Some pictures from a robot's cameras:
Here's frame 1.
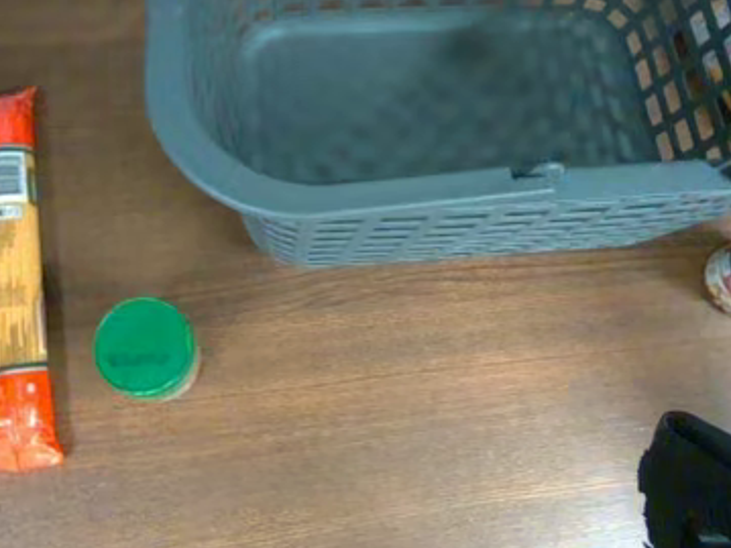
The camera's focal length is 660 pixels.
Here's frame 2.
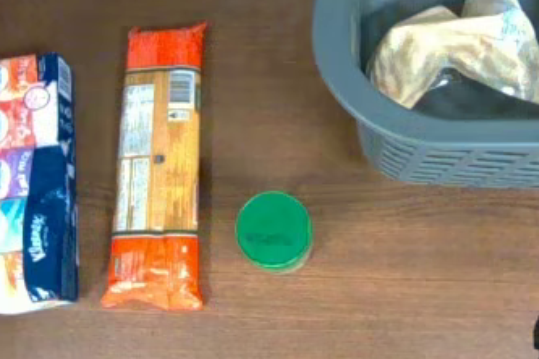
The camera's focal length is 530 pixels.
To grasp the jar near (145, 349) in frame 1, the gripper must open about 3 inches.
